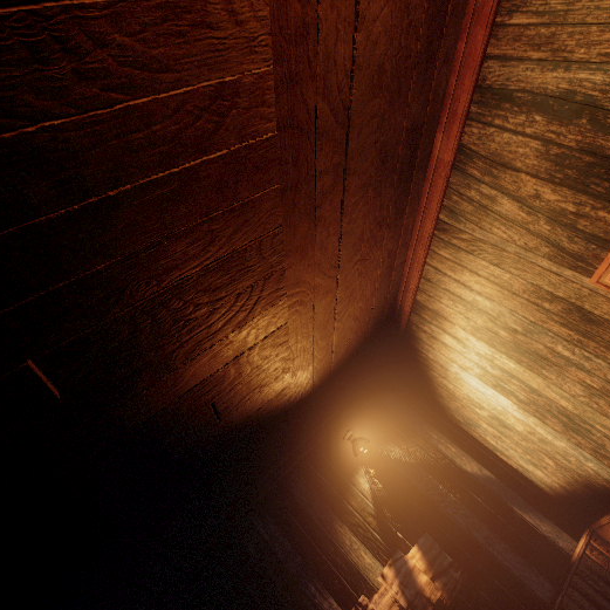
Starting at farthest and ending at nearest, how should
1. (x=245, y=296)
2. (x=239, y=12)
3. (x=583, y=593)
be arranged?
1. (x=583, y=593)
2. (x=245, y=296)
3. (x=239, y=12)

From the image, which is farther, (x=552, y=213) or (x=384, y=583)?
(x=384, y=583)

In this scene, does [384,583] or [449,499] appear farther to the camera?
[449,499]

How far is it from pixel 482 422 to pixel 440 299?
6.14ft

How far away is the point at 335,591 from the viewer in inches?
161

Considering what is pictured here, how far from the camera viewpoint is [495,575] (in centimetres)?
419

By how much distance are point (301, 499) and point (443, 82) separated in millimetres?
4714

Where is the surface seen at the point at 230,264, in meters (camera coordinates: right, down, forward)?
(-0.48, -0.26, 2.39)

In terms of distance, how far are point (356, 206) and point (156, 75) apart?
6.08ft

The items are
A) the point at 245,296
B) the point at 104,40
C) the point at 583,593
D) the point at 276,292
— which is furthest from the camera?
the point at 583,593

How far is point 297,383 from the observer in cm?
409

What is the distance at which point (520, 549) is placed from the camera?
4.35 m

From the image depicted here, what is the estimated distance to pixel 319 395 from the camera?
4720 millimetres

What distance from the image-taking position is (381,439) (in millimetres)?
5253

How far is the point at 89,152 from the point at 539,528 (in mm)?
5744

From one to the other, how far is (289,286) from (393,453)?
10.9 feet

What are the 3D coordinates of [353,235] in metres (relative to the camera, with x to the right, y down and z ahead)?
(0.42, -0.60, 3.26)

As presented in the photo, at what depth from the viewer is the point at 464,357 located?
15.1ft

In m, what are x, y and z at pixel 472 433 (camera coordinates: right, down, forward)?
(2.34, 1.80, 5.26)

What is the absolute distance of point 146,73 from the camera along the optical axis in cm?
149

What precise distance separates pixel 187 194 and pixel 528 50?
2.59 meters

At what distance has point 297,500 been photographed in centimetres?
473

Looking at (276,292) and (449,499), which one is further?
(449,499)
